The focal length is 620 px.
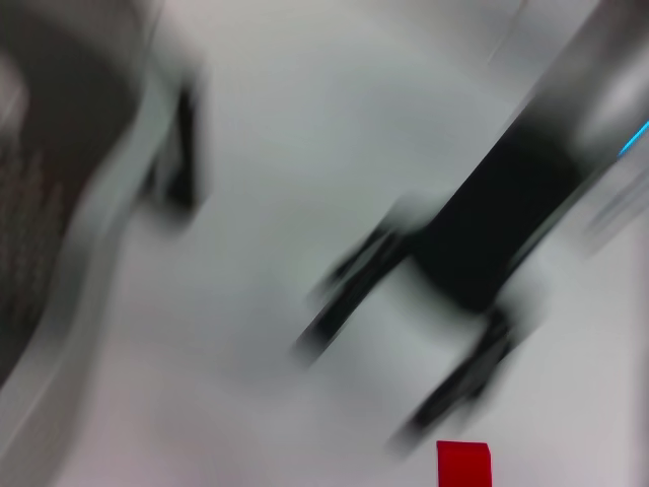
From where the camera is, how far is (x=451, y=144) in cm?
53.4

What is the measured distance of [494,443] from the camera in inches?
15.21

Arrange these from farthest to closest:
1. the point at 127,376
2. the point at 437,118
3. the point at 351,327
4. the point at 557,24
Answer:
the point at 557,24 → the point at 437,118 → the point at 351,327 → the point at 127,376

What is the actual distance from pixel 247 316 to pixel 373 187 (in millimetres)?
157

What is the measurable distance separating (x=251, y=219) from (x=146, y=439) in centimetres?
16.5

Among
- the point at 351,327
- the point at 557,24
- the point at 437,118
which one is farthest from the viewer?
the point at 557,24

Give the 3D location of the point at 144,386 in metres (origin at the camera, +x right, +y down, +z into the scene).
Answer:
(-0.095, 0.076, 0.340)

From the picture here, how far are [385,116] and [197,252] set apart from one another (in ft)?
0.73

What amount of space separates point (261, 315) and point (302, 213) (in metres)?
0.09

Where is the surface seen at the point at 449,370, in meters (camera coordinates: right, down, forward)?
(0.086, 0.081, 0.407)

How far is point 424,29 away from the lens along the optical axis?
618mm

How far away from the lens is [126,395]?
335 mm

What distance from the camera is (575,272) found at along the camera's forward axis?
49.6 cm

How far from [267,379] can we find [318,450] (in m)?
0.05

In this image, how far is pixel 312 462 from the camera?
1.127ft

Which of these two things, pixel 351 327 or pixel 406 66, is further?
pixel 406 66

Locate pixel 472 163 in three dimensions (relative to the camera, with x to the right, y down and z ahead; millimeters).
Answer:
(131, -71, 529)

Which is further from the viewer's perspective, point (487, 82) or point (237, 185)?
point (487, 82)

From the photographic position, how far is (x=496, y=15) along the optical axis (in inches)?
26.46

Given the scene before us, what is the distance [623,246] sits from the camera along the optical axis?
53.2 centimetres

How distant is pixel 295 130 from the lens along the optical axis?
0.49m

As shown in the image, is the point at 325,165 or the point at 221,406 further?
the point at 325,165

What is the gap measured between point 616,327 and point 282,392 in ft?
0.90
